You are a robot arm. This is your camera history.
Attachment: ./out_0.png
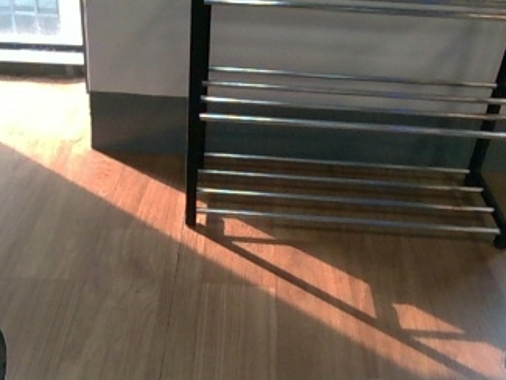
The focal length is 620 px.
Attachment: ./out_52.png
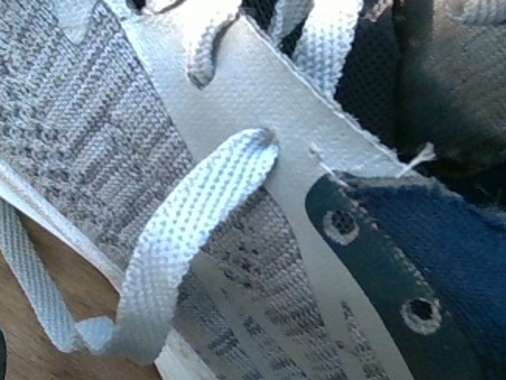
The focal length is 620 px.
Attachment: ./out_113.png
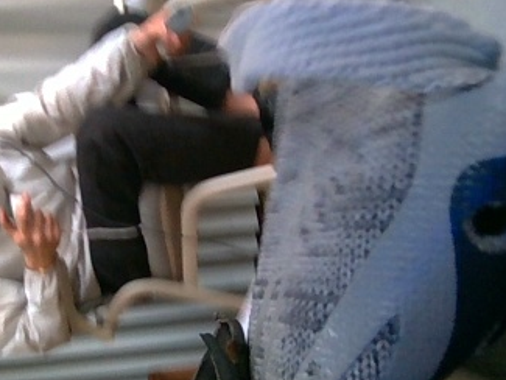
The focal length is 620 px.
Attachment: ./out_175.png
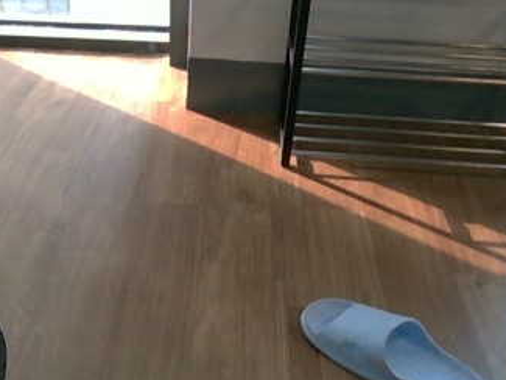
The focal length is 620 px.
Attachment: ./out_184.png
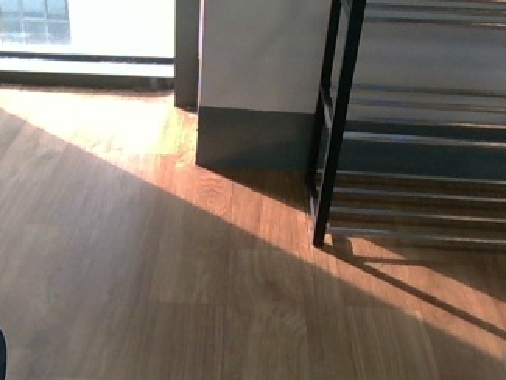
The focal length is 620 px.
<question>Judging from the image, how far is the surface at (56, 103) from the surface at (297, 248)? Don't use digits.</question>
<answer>seven hundred five millimetres</answer>
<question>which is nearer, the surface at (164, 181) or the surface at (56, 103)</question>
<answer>the surface at (164, 181)</answer>
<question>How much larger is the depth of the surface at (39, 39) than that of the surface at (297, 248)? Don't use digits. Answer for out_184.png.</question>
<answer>five hundred fifty-seven millimetres</answer>
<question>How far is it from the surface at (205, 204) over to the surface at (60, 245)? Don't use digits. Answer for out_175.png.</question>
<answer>two hundred fifty millimetres</answer>
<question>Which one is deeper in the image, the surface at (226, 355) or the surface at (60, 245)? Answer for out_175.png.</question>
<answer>the surface at (60, 245)</answer>
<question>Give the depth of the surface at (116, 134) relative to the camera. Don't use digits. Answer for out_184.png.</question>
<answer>one thousand two hundred forty-four millimetres</answer>
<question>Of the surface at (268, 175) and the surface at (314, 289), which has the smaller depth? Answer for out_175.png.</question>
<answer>the surface at (314, 289)</answer>
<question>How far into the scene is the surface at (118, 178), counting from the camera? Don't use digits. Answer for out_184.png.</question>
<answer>one thousand one hundred two millimetres</answer>
